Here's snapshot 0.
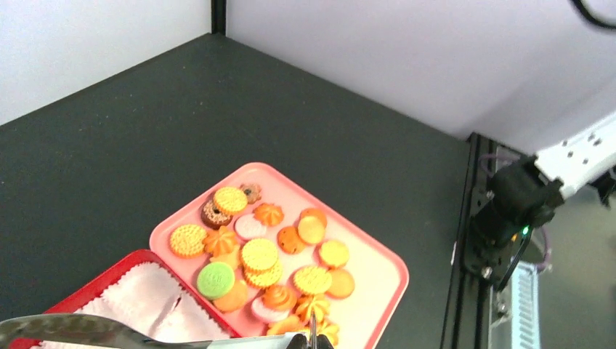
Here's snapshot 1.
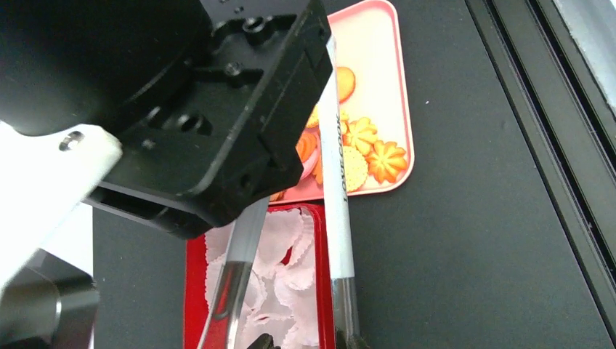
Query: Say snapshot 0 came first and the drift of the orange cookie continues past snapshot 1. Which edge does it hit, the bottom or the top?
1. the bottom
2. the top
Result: 2.
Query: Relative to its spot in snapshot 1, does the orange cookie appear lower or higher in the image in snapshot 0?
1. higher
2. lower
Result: 2.
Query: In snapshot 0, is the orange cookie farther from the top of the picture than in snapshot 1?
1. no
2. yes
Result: 2.
